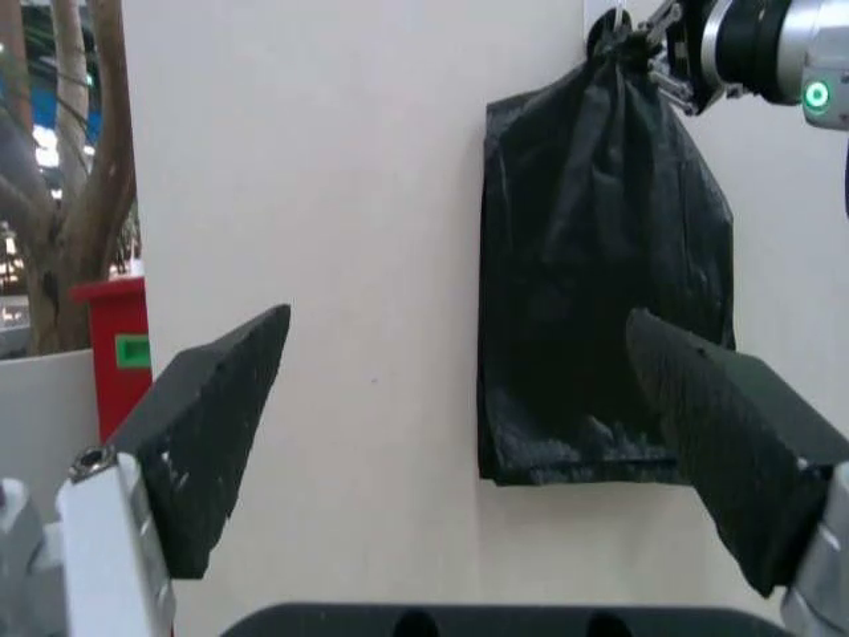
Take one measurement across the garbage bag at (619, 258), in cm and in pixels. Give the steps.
Real size ~ 29.6 cm
Edge pixels: (482, 258), (731, 258)
Size in the image = 731 - 482 = 249 px
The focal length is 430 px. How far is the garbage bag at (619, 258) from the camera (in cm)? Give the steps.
Depth = focal length * real size / size in the image = 430 * 29.6 / 249 = 51.1 cm
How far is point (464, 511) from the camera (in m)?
0.572
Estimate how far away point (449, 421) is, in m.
0.558
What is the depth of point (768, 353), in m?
0.568
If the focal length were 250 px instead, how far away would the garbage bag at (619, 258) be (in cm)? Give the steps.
Depth = focal length * real size / size in the image = 250 * 29.6 / 249 = 29.7 cm
